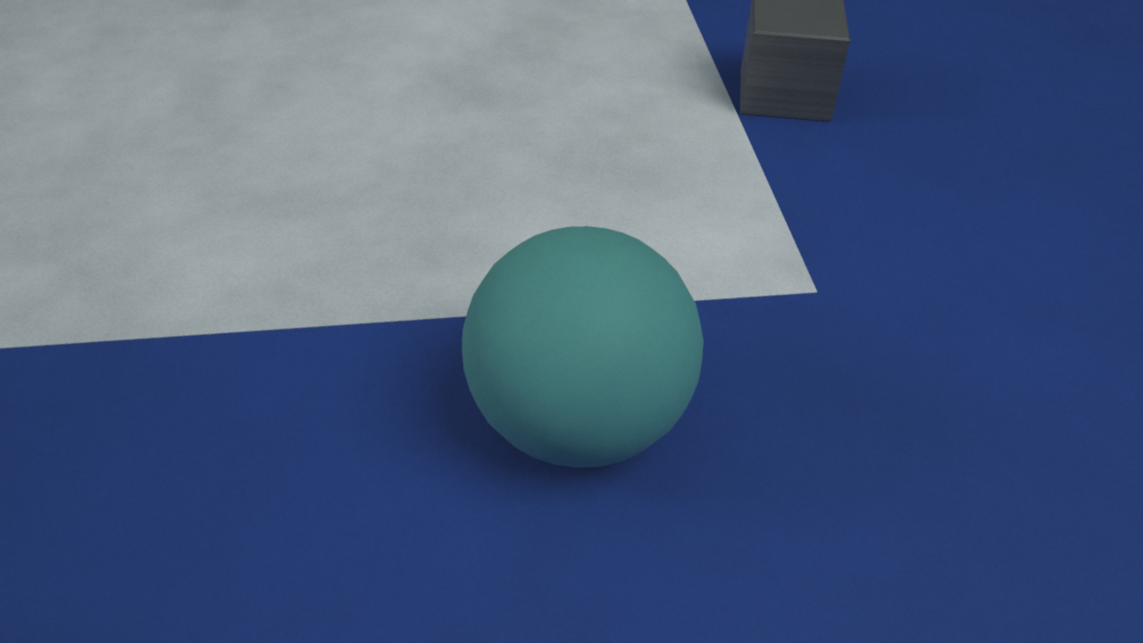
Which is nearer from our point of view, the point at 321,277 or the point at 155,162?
the point at 321,277

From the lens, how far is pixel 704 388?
0.253 m

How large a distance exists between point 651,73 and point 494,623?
0.790ft

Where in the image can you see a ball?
(582, 346)

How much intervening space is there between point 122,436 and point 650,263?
5.55 inches

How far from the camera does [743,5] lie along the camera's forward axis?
16.45 inches

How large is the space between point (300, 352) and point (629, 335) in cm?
10.8

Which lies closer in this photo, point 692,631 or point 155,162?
point 692,631

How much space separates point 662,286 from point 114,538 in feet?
0.453

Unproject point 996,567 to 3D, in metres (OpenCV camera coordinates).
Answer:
(0.097, 0.056, 0.214)

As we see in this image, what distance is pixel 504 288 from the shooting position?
0.673 feet

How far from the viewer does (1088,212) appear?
311 millimetres

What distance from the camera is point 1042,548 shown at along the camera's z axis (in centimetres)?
21.8

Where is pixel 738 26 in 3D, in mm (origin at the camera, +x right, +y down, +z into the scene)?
(72, -127, 404)

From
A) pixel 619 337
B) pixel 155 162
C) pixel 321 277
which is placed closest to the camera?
pixel 619 337

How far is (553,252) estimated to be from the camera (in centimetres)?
20.5

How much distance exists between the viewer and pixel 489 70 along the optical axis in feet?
1.223

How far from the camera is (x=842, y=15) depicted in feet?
1.110
